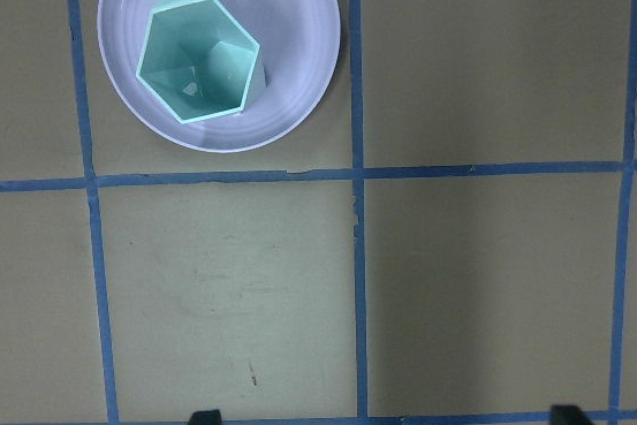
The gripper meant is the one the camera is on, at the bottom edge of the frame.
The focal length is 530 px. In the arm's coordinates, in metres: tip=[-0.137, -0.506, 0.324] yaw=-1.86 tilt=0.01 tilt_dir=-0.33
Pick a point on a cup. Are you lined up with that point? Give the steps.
Cup: at (196, 63)
Where the gripper would land: (356, 251)
Offset right in the picture ≈ -0.137 m
Offset up in the picture ≈ 0.168 m
Picture right, in the arm's axes = (cos(yaw), sin(yaw)) = (cos(-1.86), sin(-1.86)) = (-0.285, -0.958)
Picture up, in the arm's axes = (-sin(yaw), cos(yaw)) = (0.958, -0.285)
Move = offset right * picture right + offset up * picture up = -0.137 * (-0.285, -0.958) + 0.168 * (0.958, -0.285) = (0.200, 0.083) m
Target = tip + move = (-0.137, -0.506) + (0.200, 0.083) = (0.063, -0.423) m
Length of the move = sqrt(0.200^2 + 0.083^2) = 0.217 m
Lined up (within 0.02 m)? 0.217 >= 0.02, so no
